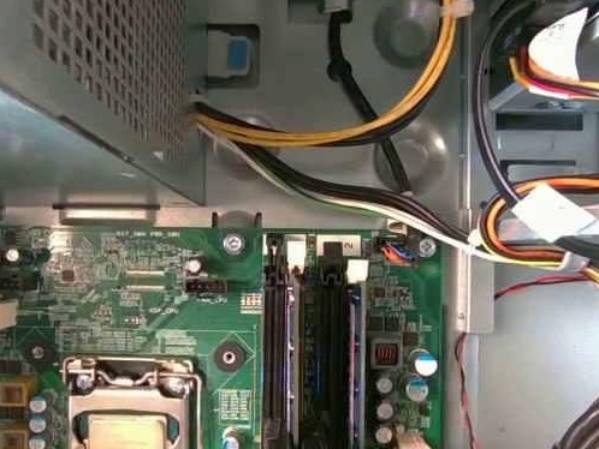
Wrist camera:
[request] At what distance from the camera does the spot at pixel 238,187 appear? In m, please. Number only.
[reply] 0.192
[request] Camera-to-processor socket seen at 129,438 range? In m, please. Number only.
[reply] 0.169
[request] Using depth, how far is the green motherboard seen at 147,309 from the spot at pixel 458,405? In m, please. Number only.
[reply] 0.127
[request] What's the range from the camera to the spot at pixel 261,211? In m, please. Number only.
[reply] 0.191
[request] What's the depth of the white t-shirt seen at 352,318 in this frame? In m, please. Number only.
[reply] not in view
